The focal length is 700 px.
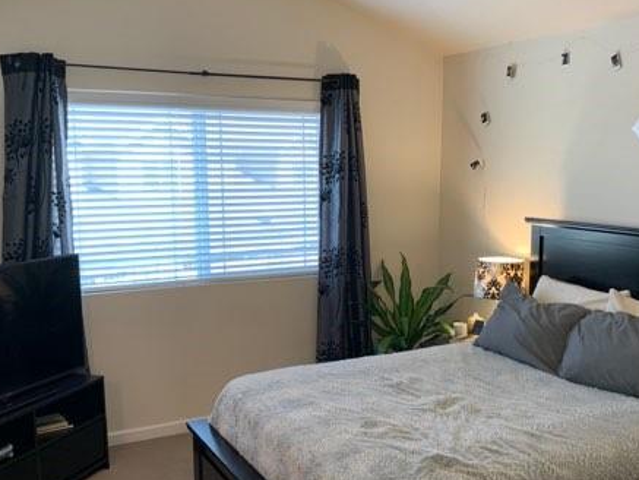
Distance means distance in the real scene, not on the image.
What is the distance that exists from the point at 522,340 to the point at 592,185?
1.00m

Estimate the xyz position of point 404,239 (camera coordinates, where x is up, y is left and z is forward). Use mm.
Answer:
(4, -608, 4992)

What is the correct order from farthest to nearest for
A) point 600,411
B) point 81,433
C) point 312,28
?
1. point 312,28
2. point 81,433
3. point 600,411

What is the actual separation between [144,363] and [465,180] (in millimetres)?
2415

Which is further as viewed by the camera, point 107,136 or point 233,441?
point 107,136

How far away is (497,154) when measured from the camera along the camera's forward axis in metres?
4.44

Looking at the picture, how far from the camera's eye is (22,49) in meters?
3.79

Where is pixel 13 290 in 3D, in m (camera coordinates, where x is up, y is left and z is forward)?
(-0.24, 1.46, 3.42)

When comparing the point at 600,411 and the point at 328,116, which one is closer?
the point at 600,411

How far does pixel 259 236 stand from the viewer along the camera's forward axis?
4.55 meters

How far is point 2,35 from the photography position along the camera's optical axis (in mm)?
3745

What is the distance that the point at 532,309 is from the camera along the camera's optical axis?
3396 mm

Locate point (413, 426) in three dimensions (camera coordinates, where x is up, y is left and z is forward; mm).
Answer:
(-694, -348, 2570)

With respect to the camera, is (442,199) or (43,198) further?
(442,199)

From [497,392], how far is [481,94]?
91.2 inches

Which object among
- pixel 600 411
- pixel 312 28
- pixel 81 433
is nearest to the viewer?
pixel 600 411

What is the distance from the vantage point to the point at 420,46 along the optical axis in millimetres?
4877

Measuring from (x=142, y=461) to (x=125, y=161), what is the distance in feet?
5.62

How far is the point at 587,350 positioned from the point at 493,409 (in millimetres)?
585

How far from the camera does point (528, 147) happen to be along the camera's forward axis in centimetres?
417

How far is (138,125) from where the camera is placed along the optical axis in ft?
13.6

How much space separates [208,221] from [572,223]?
2164 mm

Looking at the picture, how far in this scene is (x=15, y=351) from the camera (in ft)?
11.3
